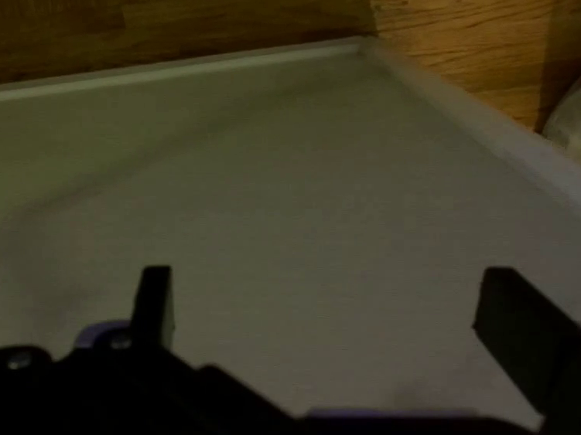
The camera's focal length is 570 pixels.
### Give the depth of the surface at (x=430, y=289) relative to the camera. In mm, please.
Roughly 424 mm.

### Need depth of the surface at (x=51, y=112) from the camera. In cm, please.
Approximately 106.0 cm.

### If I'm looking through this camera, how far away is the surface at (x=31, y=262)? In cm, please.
About 51.2 cm from the camera.

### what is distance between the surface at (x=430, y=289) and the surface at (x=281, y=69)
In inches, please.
It comes to 33.5 in.

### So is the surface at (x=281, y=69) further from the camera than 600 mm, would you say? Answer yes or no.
Yes.

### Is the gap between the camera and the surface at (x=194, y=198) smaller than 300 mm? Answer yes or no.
No.

